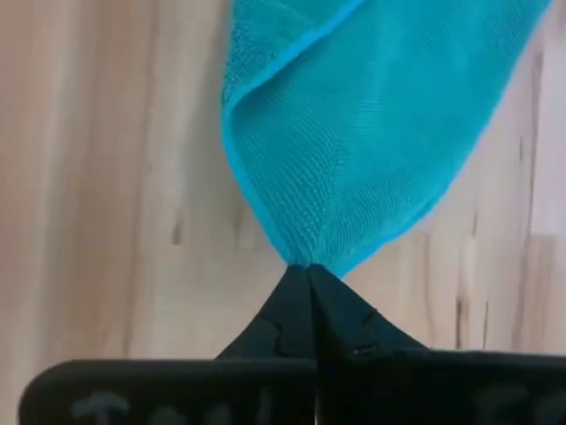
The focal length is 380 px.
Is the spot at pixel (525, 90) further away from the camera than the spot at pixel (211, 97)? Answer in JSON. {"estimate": true}
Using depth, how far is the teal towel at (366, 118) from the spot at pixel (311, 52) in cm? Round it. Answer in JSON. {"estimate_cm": 4}
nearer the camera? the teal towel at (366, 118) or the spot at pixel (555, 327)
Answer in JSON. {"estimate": "teal towel at (366, 118)"}
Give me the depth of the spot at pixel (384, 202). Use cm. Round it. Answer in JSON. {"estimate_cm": 18}
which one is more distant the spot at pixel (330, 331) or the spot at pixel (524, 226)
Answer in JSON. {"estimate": "spot at pixel (524, 226)"}
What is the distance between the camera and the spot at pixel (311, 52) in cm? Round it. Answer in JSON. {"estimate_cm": 17}
